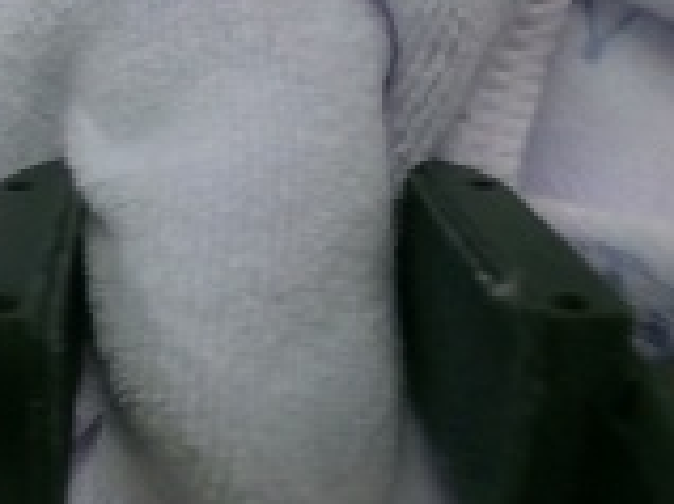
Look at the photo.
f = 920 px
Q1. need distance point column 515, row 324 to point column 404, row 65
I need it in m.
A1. about 0.046 m

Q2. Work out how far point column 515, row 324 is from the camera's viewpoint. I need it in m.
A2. about 0.078 m

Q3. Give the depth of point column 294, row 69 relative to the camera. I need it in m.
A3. about 0.100 m

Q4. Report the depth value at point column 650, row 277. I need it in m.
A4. about 0.110 m

